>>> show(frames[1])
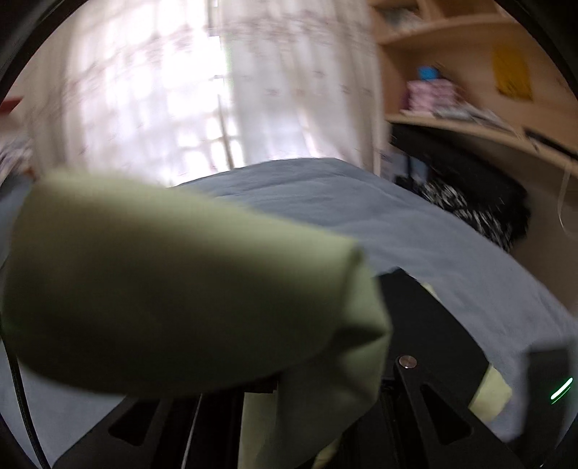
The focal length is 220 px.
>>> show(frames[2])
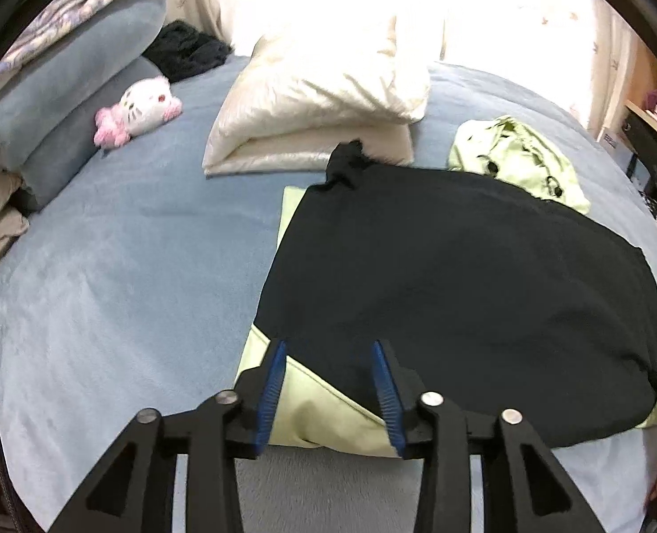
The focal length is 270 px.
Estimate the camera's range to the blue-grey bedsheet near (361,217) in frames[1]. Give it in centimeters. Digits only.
47.9
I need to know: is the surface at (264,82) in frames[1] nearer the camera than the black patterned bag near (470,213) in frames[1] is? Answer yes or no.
no
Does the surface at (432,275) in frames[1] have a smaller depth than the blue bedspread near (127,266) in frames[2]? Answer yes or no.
no
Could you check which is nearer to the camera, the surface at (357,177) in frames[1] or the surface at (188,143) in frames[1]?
surface at (357,177) in frames[1]
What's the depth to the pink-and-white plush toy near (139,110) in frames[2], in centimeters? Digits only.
42.4
